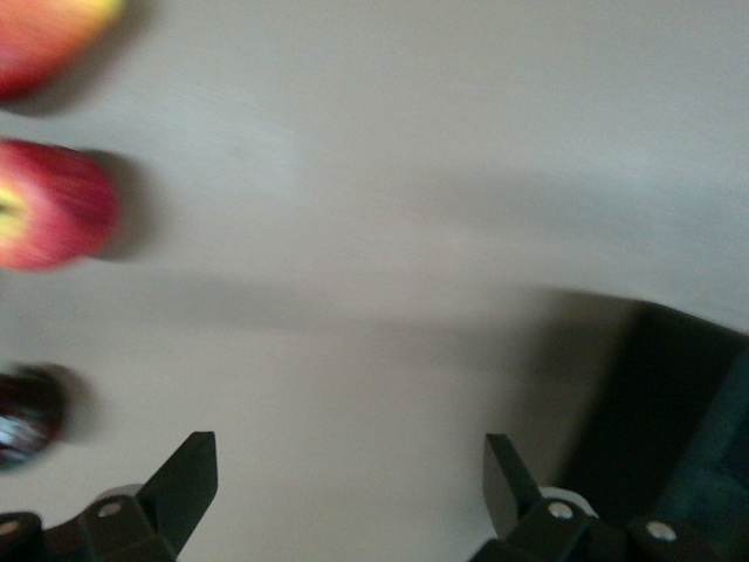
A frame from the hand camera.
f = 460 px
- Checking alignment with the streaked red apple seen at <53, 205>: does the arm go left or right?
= left
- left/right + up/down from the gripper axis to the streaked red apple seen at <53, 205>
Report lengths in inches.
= 6.1 to the left and 3.8 up
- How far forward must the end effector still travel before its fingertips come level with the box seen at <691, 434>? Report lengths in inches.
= 2.0
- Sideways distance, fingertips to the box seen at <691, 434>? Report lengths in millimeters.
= 160 to the right
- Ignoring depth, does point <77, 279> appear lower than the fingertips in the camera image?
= no
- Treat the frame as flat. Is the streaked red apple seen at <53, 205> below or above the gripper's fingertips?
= above
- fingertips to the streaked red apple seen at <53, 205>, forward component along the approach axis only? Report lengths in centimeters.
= 7.1
